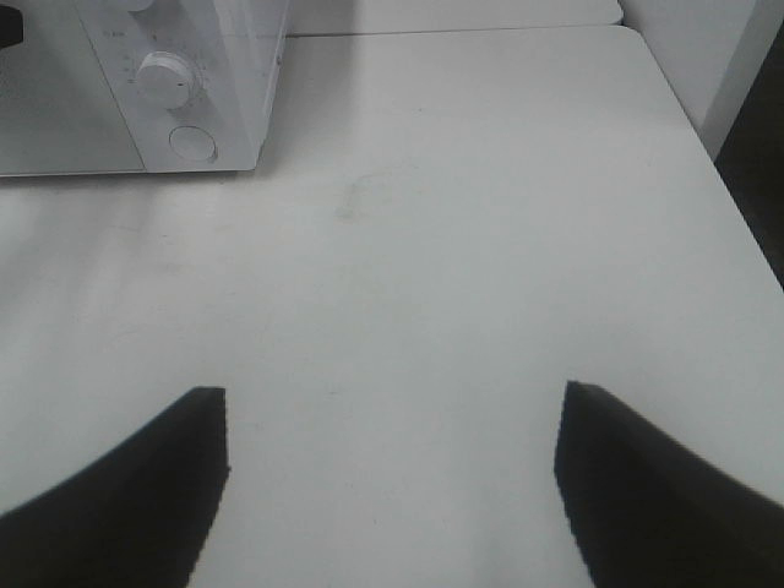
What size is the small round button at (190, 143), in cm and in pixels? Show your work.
Real span ≈ 3.5 cm
Edge pixels: (170, 143), (214, 143)
Span in the image = 214 − 170 = 44 px
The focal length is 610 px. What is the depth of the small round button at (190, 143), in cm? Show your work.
Depth = focal length × real span / span in the image = 610 × 3.5 / 44 = 48.5 cm
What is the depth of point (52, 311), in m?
0.45
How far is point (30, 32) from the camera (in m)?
0.42
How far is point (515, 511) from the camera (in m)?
0.35
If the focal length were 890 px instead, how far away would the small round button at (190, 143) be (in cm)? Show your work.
Depth = focal length × real span / span in the image = 890 × 3.5 / 44 = 70.8 cm
